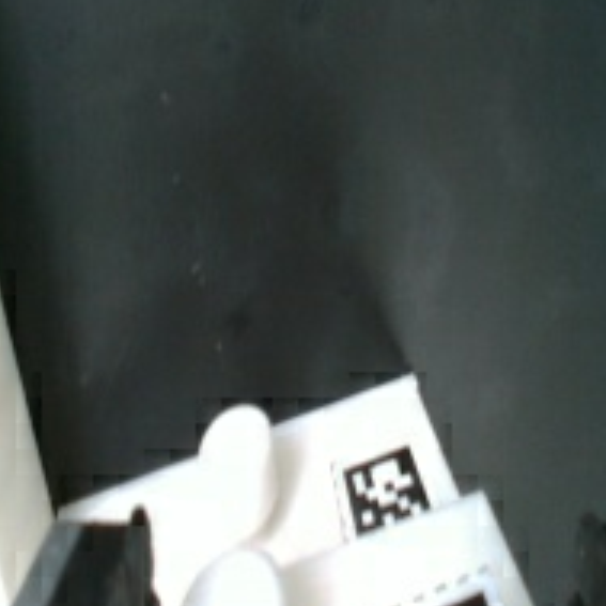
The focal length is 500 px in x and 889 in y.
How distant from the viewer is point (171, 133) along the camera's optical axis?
0.138 metres

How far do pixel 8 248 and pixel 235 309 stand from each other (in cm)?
6.0

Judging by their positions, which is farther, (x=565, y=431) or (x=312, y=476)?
(x=565, y=431)

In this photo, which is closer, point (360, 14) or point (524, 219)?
point (360, 14)

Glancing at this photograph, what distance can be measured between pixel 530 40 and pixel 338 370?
8.0 cm

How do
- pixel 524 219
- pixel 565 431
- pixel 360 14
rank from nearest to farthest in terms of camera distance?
pixel 360 14 → pixel 524 219 → pixel 565 431

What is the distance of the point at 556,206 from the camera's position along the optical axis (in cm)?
15.9

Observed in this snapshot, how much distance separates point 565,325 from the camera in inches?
6.66

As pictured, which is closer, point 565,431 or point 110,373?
point 110,373

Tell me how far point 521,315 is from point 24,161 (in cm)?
15.0

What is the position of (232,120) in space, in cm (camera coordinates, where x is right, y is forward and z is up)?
(-1.9, 13.9, 2.8)

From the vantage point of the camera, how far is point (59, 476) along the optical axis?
15.5 centimetres

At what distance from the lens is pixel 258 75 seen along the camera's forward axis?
0.137 metres

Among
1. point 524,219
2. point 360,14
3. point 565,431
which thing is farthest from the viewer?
point 565,431

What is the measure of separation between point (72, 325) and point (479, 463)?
134mm

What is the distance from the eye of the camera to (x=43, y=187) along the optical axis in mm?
136

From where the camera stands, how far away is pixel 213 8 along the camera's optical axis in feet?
0.434

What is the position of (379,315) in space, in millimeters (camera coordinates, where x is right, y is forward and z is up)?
(24, 159, -2)

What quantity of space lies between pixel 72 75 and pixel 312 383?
0.082 metres

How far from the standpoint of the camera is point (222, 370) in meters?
0.155

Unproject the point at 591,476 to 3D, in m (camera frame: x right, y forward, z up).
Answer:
(0.108, 0.186, -0.036)

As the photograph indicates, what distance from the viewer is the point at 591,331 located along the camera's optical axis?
17.1 cm

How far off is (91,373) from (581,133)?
154 mm
